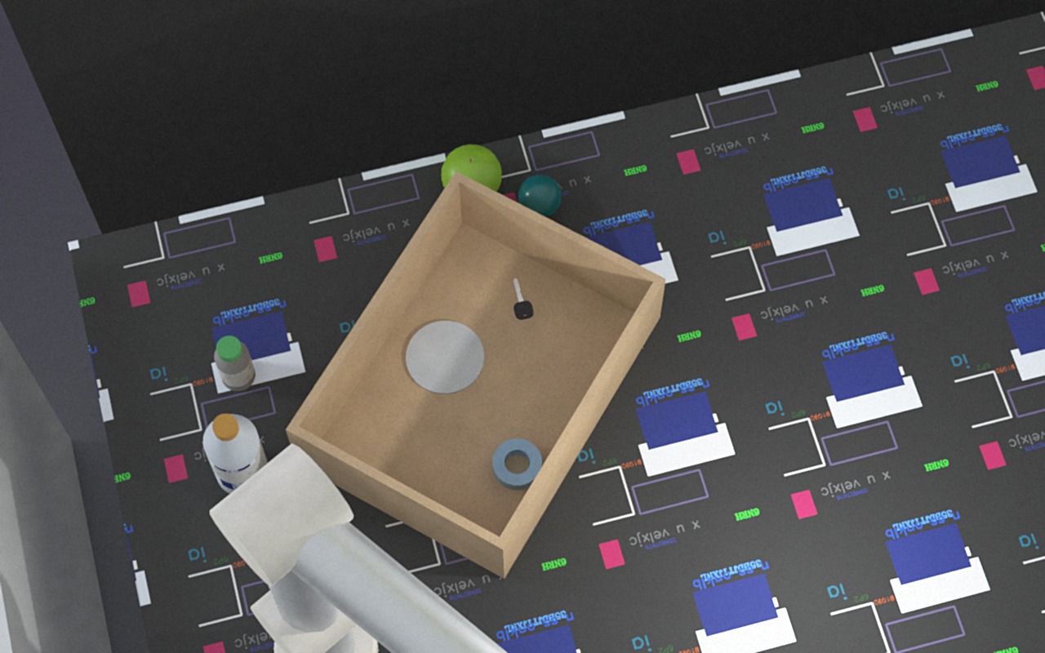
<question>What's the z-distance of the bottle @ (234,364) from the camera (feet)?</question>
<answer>about 8 ft</answer>
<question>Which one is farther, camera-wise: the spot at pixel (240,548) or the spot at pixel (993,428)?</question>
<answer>the spot at pixel (993,428)</answer>
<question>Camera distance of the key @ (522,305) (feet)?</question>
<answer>about 9 ft</answer>
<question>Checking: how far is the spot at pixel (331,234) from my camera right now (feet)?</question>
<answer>about 9 ft</answer>
